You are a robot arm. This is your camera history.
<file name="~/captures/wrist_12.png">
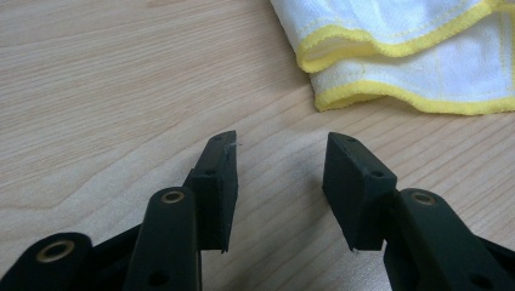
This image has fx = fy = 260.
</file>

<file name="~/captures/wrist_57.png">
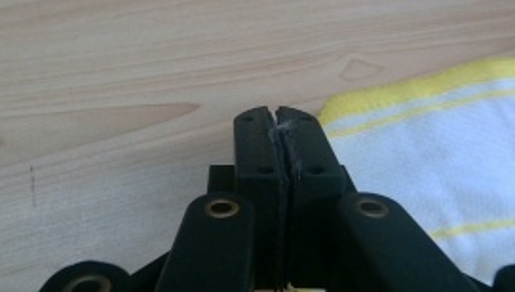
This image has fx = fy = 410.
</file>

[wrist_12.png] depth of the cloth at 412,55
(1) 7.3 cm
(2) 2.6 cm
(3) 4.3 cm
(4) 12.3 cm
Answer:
(4) 12.3 cm
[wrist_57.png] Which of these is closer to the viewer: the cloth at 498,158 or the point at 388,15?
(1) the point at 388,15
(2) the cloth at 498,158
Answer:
(2) the cloth at 498,158
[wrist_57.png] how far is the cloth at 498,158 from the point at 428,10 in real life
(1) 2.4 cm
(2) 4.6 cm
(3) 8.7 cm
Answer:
(3) 8.7 cm
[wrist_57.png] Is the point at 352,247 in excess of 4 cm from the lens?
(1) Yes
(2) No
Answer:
(1) Yes
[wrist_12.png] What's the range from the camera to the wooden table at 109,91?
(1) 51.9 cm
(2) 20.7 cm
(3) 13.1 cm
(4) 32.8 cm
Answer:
(3) 13.1 cm
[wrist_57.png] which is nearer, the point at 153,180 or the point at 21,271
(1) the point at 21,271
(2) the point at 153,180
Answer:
(1) the point at 21,271
